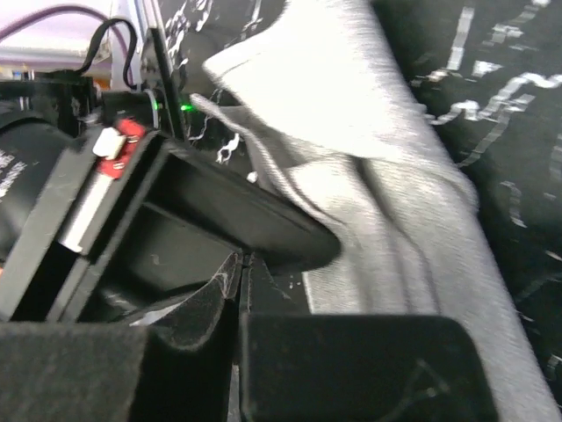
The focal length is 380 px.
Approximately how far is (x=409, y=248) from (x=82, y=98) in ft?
1.010

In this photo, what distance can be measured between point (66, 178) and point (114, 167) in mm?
16

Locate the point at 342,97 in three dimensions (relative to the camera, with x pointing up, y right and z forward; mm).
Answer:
(38, 20, 128)

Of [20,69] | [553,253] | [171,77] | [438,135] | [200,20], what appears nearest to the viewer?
[553,253]

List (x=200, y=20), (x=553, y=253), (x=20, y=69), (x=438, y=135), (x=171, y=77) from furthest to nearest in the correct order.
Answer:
(x=20, y=69)
(x=171, y=77)
(x=200, y=20)
(x=438, y=135)
(x=553, y=253)

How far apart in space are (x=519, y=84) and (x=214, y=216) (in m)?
0.106

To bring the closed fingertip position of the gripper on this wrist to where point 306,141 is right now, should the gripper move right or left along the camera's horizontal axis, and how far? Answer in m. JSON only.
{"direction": "right", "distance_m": 0.024}

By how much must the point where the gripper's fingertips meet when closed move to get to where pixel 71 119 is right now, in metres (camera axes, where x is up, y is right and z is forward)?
(0.097, -0.163, 0.165)

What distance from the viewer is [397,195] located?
13.1cm

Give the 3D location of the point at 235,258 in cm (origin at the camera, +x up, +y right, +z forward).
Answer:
(-1.7, -1.6, 13.4)

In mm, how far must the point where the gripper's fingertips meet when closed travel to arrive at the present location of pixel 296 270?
22

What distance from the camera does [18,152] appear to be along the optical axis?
134 millimetres

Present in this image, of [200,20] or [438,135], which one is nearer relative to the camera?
[438,135]

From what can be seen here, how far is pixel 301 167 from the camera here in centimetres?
15.0

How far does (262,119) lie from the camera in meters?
0.147

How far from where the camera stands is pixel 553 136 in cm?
10.1

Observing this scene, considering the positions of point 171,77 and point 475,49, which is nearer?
point 475,49

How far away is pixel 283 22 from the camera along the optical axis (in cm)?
13.3

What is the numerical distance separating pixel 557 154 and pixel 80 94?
1.109ft

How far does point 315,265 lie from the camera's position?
0.154 metres

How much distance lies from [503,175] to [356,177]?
0.045m

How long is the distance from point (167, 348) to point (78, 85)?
0.344 meters

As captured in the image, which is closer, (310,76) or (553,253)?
(553,253)

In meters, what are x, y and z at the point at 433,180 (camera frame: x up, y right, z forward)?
(0.009, 0.047, 0.121)

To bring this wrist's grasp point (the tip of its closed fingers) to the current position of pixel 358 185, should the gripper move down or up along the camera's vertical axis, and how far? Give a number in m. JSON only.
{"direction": "up", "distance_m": 0.028}

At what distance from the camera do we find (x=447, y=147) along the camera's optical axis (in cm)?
12.6

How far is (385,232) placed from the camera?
5.23 inches
